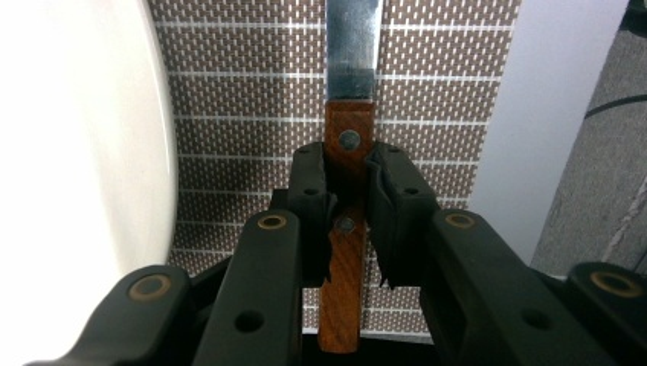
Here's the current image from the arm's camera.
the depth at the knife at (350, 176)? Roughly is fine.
The range from the camera to the knife at (350, 176) is 10 centimeters.
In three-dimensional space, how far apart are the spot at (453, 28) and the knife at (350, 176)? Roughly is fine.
As the crow flies, the spot at (453, 28) to the knife at (350, 176) is 5 centimeters.
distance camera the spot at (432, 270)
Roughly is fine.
In this image, the depth of the spot at (432, 270) is roughly 8 centimeters.
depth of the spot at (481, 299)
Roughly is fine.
Along the camera's viewing axis, the spot at (481, 299) is 5 centimeters out.
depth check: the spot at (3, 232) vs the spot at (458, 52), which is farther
Of the spot at (3, 232) and the spot at (458, 52), the more remote from the camera is the spot at (3, 232).
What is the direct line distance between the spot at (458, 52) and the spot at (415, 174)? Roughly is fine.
Straight-line distance, the spot at (458, 52) to the spot at (415, 174): 4 centimeters.
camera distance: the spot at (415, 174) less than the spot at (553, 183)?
yes
